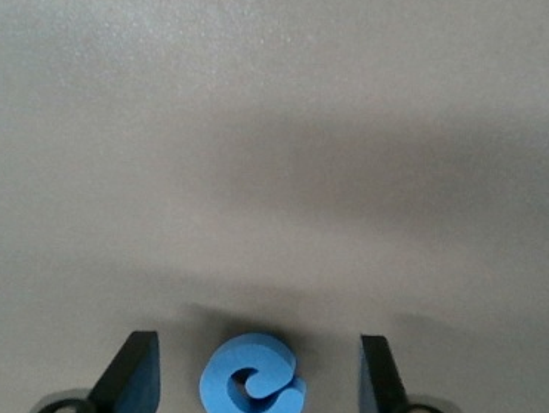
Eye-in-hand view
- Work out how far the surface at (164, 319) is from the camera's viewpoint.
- 7.5 inches
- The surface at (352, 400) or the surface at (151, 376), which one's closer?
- the surface at (151, 376)
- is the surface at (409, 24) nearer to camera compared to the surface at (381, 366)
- no
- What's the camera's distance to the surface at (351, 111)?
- 6.7 inches
